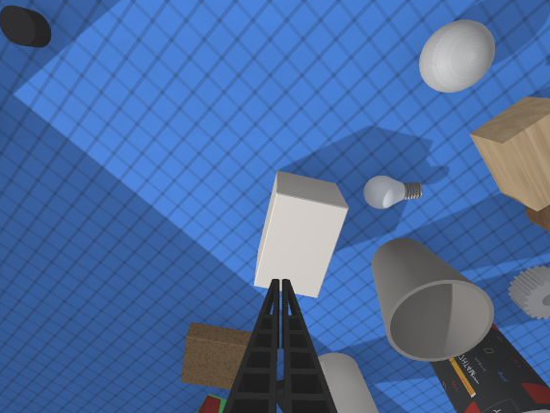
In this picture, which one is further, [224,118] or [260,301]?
[260,301]

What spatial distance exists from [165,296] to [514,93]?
349 mm

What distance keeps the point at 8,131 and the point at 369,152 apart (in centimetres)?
29.2

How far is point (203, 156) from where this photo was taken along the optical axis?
250mm

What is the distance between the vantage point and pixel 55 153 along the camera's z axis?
251 millimetres

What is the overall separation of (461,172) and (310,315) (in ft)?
0.633

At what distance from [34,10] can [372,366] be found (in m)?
0.438

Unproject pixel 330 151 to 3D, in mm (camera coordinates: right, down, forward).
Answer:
(45, -45, 247)

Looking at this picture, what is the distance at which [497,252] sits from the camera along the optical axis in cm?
28.2

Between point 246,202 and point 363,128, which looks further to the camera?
point 246,202

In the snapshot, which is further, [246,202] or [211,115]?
[246,202]

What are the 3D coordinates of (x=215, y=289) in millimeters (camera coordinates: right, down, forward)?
(-59, 83, 302)

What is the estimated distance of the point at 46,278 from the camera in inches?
11.79

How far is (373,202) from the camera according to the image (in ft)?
0.785

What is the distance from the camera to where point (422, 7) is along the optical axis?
0.208m

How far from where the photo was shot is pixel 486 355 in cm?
23.0

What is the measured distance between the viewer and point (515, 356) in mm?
230
